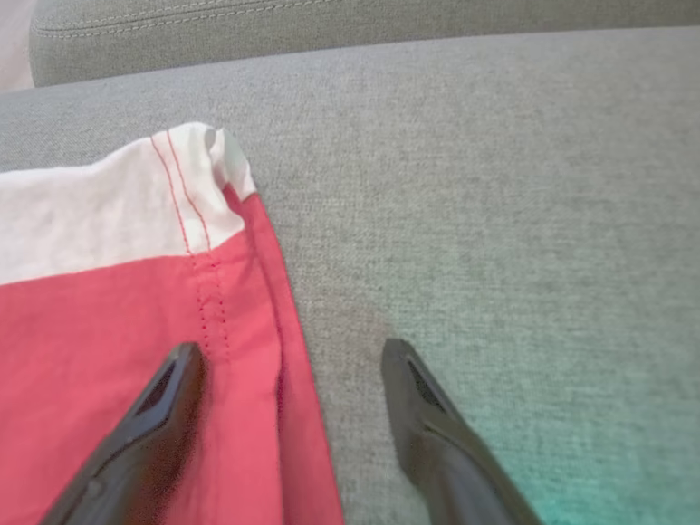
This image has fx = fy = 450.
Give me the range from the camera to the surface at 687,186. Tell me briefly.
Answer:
About 0.128 m from the camera.
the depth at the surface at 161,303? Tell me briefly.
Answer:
0.105 m or so.
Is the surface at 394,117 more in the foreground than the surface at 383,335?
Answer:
no
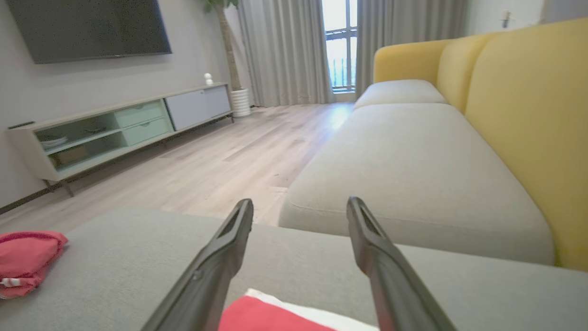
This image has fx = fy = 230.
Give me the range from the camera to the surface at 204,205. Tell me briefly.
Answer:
About 1.292 m from the camera.
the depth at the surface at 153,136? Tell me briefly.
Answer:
2.138 m or so.
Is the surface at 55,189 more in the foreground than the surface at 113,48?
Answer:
yes
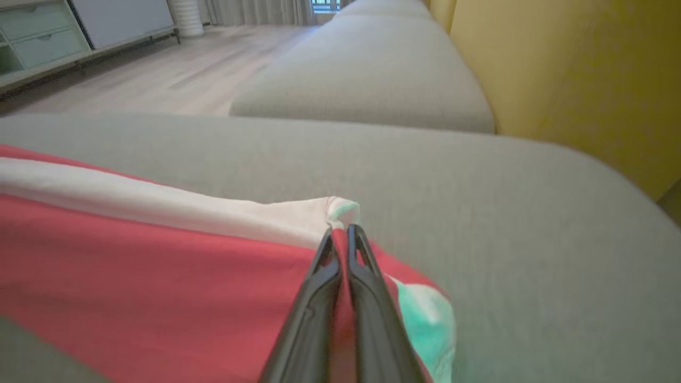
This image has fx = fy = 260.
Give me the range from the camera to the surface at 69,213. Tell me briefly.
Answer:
About 0.155 m from the camera.
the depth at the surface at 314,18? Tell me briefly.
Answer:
3.116 m or so.
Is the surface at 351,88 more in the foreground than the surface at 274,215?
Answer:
no
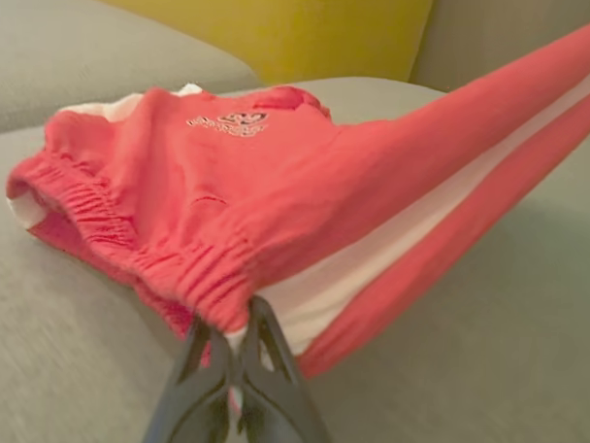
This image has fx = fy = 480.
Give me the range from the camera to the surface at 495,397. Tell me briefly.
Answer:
About 0.201 m from the camera.
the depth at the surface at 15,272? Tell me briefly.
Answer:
0.197 m or so.
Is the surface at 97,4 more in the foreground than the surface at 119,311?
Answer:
no
